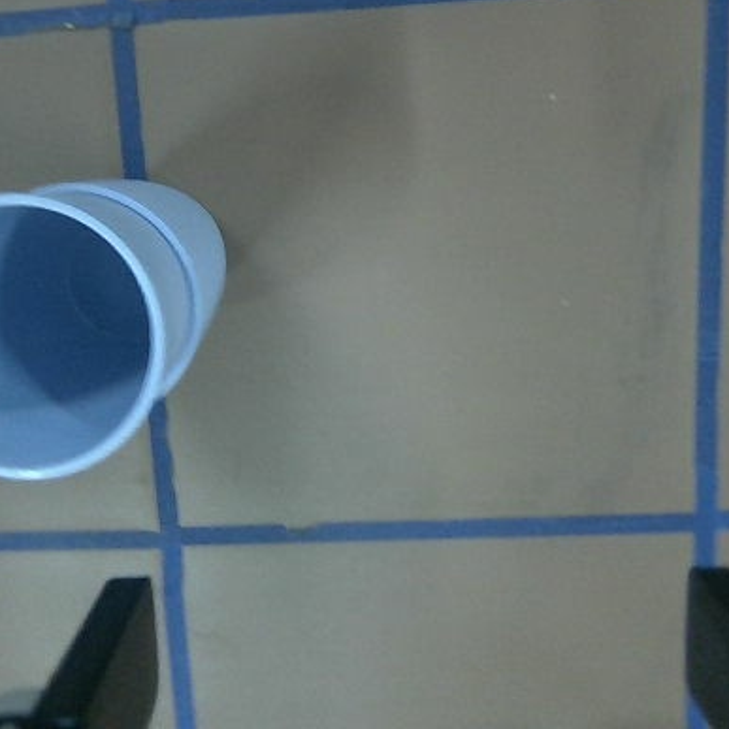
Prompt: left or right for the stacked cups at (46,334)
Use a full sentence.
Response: Measured against the claw, the stacked cups at (46,334) lie left.

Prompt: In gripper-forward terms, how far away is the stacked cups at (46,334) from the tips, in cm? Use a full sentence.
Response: Along where the gripper points, the separation between its tips and the stacked cups at (46,334) is 18.3cm.

